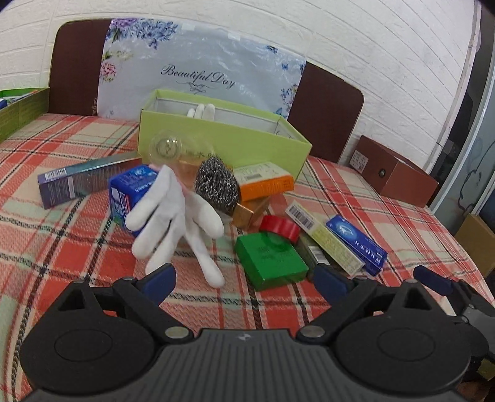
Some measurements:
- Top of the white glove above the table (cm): 6
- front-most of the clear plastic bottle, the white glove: white glove
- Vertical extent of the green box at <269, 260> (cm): 2
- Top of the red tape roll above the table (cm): 4
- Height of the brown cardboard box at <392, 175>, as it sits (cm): 11
